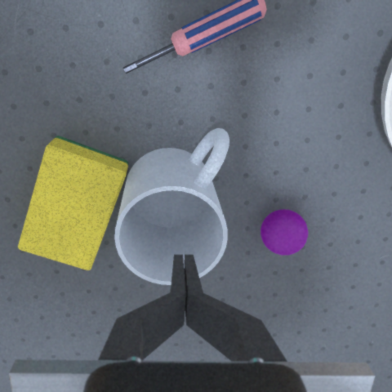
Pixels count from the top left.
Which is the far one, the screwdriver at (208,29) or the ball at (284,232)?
ball

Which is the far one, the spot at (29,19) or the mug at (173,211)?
mug at (173,211)

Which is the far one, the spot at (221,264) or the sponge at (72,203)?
spot at (221,264)

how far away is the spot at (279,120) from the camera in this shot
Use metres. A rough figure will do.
0.32

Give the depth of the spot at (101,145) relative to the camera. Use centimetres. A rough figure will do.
32

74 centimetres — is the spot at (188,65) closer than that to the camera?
Yes.

